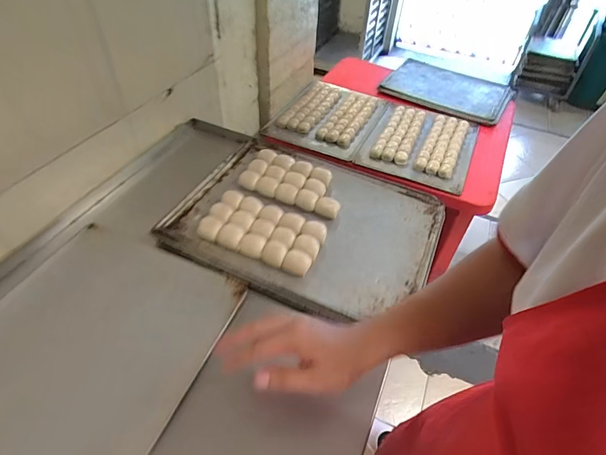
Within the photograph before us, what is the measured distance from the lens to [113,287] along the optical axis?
1.865ft

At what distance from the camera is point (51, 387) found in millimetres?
461

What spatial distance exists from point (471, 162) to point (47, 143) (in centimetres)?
113.3

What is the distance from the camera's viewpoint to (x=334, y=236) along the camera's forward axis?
0.67 metres

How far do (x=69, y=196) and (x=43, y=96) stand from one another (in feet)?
0.66

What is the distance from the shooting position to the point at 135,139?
787 millimetres

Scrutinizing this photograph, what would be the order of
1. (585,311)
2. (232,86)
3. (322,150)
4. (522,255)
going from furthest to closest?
(322,150) → (232,86) → (522,255) → (585,311)

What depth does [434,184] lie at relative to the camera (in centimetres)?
107.6

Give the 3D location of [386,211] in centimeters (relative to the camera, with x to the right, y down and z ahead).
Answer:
(16.8, -3.3, 72.1)

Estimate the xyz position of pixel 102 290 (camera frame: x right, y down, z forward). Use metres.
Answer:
(-0.317, 0.099, 0.567)

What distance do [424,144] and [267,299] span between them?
861 millimetres

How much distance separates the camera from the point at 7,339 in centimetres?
49.7

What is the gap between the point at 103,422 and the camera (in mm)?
443

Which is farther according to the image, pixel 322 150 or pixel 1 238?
pixel 322 150

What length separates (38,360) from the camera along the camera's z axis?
0.48m

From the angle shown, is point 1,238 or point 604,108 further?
point 1,238

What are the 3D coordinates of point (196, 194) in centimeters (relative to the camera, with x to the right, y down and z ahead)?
(-21.4, -6.6, 72.1)

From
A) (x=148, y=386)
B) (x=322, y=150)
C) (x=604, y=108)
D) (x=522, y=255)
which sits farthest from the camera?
(x=322, y=150)

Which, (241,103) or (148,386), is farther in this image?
(241,103)

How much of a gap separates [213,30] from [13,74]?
0.47 metres

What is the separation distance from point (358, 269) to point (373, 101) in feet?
3.28

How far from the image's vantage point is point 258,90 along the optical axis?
122.8 cm

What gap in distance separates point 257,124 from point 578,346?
3.948 ft
